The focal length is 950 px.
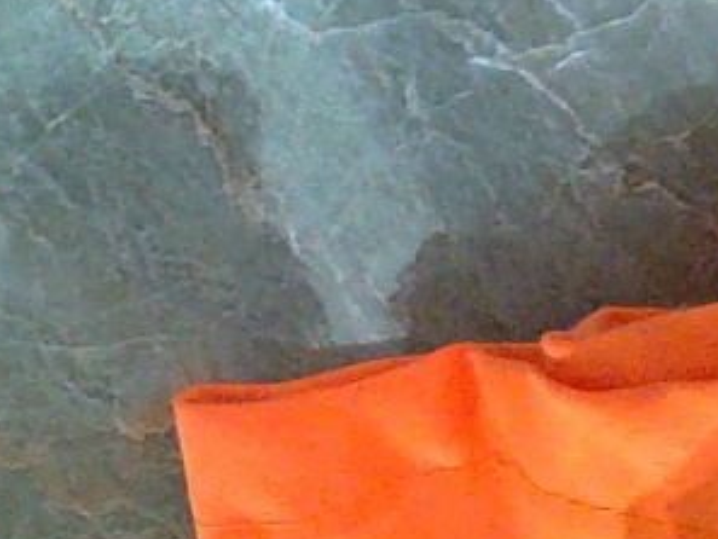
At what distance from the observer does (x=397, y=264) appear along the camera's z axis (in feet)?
0.370

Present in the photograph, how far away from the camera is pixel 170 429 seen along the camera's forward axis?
0.108 meters

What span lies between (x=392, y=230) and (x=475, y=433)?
0.086ft

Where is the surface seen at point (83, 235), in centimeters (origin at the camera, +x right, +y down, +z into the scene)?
(-3.0, -0.4, 10.4)

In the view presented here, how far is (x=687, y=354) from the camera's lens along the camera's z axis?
11.2cm

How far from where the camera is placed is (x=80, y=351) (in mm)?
105

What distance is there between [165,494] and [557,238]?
56 millimetres

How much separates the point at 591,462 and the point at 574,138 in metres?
0.039

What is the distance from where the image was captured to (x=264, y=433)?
0.350 ft

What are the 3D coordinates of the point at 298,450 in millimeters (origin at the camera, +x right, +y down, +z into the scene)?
(-7, 21, 108)

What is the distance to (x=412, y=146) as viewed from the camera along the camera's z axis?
0.112 metres

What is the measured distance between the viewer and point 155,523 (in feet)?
0.355

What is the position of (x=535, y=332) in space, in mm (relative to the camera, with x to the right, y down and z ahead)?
(22, 8, 117)

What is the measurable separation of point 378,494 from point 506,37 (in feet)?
0.181

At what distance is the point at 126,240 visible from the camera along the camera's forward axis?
10.5 cm

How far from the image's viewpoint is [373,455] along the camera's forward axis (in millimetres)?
110
